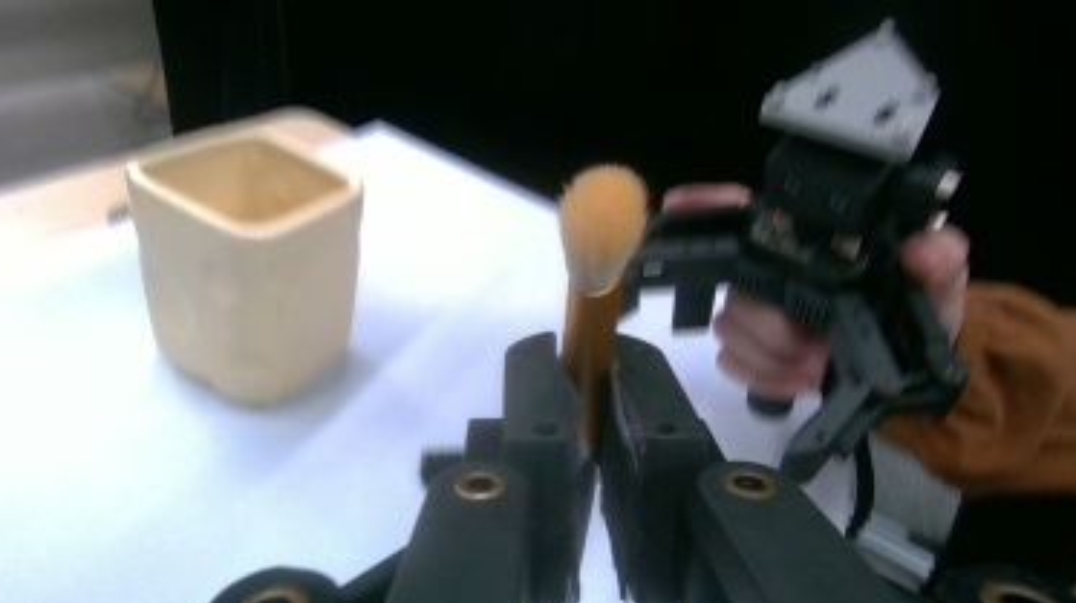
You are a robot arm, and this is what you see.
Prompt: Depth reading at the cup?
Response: 0.264m

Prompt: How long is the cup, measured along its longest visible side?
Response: 0.139m

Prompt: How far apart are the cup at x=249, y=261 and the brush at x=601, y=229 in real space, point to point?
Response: 0.228m

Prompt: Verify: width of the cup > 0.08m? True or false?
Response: True

